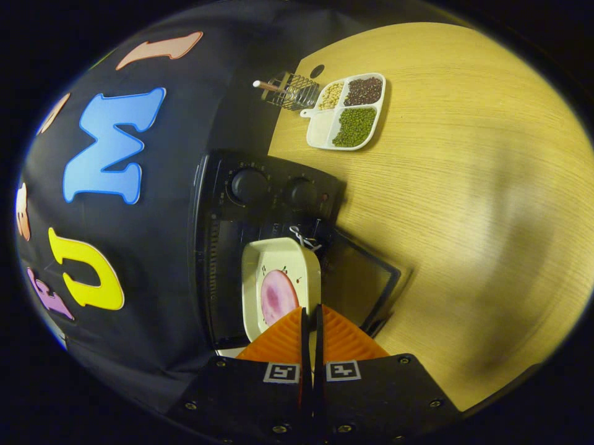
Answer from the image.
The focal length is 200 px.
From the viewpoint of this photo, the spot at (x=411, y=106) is 0.174 m away.
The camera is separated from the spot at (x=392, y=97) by 0.194 m.
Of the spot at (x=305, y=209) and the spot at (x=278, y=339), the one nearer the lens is the spot at (x=278, y=339).
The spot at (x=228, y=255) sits 0.226 m from the camera.
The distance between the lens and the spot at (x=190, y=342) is 0.533 m.
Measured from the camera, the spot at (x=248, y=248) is 0.237 m away.
